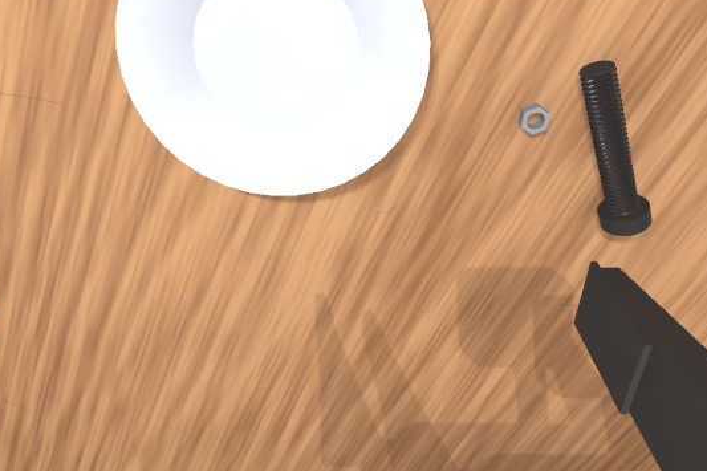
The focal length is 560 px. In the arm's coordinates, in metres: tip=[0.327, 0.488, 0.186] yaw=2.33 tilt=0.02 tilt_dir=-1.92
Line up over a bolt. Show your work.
Bolt: at (613, 153)
Where the gripper would land: (326, 42)
Offset right in the image ≈ 0.139 m
Offset up in the image ≈ -0.047 m
Image right, in the arm's axes = (cos(yaw), sin(yaw)) = (cos(2.33), sin(2.33)) = (-0.688, 0.725)
Image up, in the arm's axes = (-sin(yaw), cos(yaw)) = (-0.725, -0.688)
Move = offset right * image right + offset up * image up = 0.139 * (-0.688, 0.725) + (-0.047) * (-0.725, -0.688) = (-0.062, 0.133) m
Goal = tip + move = (0.327, 0.488) + (-0.062, 0.133) = (0.265, 0.621) m
Distance to move = sqrt((-0.062)^2 + 0.133^2) = 0.147 m
Lined up before the move (within 0.02 m)? 0.147 >= 0.02, so no
